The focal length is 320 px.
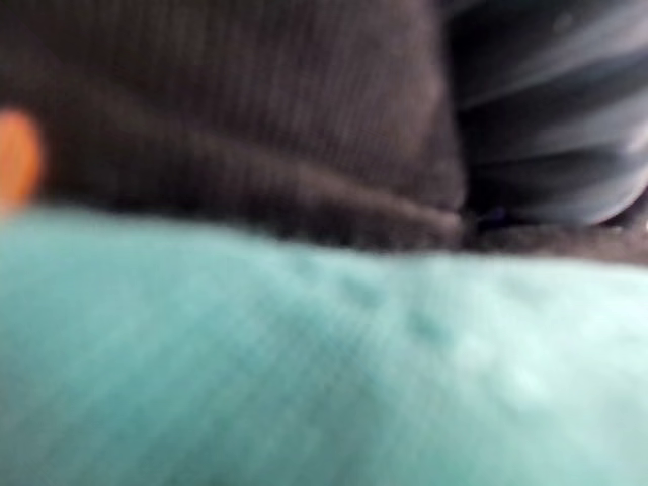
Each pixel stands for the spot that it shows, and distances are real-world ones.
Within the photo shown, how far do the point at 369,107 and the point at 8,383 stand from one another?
0.241 feet

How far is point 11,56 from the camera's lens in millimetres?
70

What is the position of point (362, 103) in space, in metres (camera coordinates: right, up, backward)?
(0.007, 0.036, -0.073)

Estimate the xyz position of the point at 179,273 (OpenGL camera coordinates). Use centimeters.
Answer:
(-1.8, -0.1, -3.7)

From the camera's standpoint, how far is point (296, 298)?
0.135 ft

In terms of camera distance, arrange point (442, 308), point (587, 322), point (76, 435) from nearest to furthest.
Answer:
point (76, 435) → point (442, 308) → point (587, 322)

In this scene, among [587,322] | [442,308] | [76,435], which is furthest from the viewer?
[587,322]

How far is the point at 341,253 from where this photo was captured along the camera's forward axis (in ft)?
0.173

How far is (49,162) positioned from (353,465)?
49 millimetres

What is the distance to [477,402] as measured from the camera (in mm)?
39

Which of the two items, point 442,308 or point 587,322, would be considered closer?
point 442,308

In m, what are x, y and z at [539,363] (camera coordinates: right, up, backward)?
(0.029, -0.014, -0.045)

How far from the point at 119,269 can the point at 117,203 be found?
0.044 ft

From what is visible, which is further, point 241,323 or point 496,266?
point 496,266

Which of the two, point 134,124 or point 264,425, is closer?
point 264,425

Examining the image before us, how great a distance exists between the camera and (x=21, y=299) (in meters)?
0.029

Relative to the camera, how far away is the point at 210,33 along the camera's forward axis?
82 millimetres

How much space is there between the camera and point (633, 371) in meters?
0.074

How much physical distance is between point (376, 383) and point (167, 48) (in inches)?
2.79

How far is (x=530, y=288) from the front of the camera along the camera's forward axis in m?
0.062

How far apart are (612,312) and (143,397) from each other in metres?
0.096

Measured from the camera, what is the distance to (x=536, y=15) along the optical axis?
8.3cm
